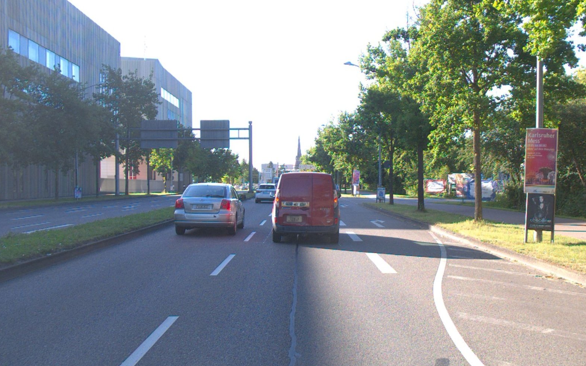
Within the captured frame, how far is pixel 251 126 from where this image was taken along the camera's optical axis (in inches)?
2639

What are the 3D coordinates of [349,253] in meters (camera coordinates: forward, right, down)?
(13.30, 1.26, 1.49)

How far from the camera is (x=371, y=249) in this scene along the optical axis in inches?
546

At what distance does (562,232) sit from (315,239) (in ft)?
23.4

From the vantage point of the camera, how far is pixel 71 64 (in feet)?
234

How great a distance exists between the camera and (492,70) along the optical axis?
766 inches

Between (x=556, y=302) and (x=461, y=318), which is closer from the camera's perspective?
(x=461, y=318)

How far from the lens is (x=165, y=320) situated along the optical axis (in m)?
6.62

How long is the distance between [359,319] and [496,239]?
30.1 ft

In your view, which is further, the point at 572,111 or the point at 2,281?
the point at 572,111

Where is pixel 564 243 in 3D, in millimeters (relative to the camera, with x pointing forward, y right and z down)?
(14298, 6610, 1397)

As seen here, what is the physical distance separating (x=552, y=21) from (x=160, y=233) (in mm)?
12353

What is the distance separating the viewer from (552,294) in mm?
8198

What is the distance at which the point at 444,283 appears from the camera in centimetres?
921

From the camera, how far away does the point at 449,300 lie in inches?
310

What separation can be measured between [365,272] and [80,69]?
71.5 metres

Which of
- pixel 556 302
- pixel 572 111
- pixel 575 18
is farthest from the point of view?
pixel 572 111

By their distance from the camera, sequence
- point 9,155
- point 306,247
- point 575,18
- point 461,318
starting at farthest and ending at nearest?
point 9,155 > point 306,247 > point 575,18 > point 461,318

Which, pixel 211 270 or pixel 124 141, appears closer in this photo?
pixel 211 270

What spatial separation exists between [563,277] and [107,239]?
387 inches

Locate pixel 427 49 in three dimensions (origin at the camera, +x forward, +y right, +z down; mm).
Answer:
(19391, 4394, -4174)

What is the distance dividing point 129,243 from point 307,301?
8.35 metres

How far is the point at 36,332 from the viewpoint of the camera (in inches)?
243
